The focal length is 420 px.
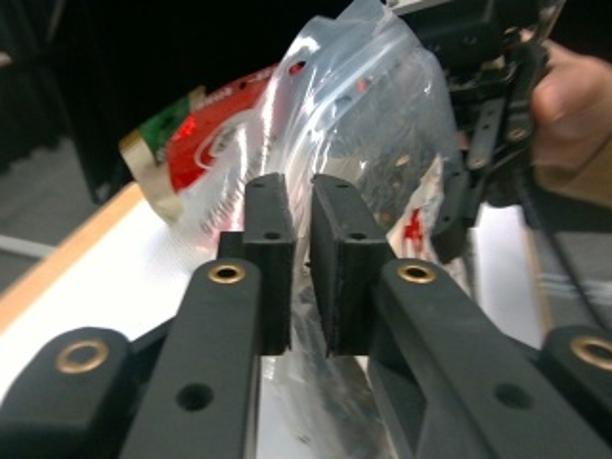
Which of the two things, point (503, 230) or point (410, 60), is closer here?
point (410, 60)

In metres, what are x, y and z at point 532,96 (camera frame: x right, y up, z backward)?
(0.116, 0.069, -0.224)

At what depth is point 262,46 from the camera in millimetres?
1230

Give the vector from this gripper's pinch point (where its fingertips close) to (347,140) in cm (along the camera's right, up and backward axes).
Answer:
(1.8, 2.4, -2.6)

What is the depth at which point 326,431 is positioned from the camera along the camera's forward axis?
0.14 metres

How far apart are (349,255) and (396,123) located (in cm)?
7.9

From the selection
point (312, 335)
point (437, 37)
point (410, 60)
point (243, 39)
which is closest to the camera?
point (312, 335)

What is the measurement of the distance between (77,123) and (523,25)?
149.2 centimetres

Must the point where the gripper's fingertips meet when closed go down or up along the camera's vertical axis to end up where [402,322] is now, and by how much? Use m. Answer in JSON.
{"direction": "down", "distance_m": 0.019}

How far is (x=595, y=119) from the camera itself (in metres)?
0.26

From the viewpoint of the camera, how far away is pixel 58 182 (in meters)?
2.07

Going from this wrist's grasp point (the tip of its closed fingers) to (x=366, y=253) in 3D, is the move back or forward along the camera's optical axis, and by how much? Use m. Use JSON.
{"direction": "back", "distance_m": 0.026}

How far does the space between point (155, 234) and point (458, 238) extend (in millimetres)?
437

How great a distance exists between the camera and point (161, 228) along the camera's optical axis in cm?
54.9

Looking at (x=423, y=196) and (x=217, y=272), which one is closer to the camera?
(x=217, y=272)

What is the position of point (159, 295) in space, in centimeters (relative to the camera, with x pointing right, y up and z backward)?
(-16.1, -7.2, -44.3)

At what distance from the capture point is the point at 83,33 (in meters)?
1.22

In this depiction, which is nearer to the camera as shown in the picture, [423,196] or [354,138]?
[354,138]

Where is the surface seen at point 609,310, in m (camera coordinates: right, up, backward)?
(0.968, -0.261, -1.414)

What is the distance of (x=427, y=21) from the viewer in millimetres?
228

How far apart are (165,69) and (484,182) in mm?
1337

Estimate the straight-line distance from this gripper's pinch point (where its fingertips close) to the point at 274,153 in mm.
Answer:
42

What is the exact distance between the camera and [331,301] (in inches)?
3.46

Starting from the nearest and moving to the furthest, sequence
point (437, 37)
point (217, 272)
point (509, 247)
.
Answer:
1. point (217, 272)
2. point (437, 37)
3. point (509, 247)

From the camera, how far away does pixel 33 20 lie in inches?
51.50

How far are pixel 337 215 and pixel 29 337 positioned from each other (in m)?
0.43

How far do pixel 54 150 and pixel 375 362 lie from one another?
2856 millimetres
